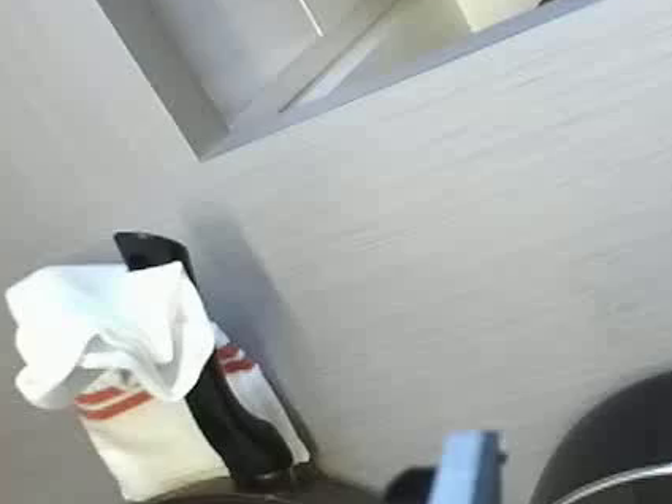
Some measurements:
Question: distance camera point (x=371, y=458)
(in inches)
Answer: approx. 28.3 inches

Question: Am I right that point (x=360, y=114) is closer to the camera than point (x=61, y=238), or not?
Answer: yes

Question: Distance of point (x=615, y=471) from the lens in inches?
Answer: approx. 20.4 inches

